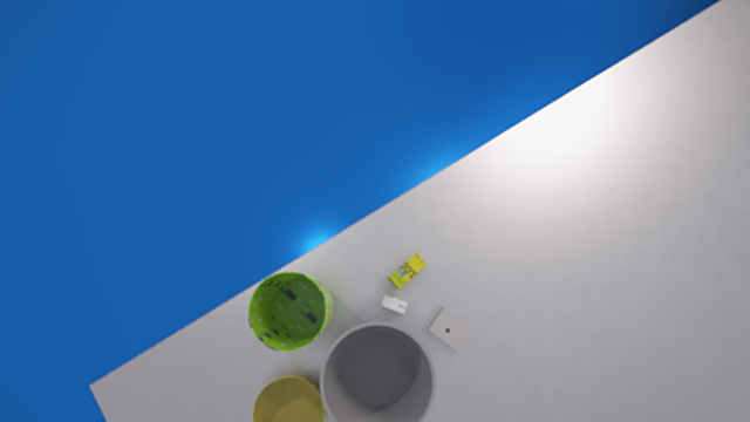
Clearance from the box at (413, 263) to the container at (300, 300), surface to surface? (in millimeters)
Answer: Approximately 98 mm
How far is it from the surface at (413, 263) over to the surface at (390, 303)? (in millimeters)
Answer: Approximately 77 mm
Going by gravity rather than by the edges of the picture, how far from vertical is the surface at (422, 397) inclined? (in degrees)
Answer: Approximately 7 degrees
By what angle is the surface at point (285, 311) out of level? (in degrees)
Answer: Approximately 0 degrees
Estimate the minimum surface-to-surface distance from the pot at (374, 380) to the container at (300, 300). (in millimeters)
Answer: Approximately 23 mm
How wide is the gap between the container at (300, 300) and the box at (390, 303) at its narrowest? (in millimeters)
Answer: Approximately 80 mm
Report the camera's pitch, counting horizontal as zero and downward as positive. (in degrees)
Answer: Approximately 80 degrees
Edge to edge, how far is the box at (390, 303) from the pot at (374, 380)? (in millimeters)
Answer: Approximately 24 mm
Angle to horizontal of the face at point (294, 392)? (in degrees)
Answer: Approximately 0 degrees
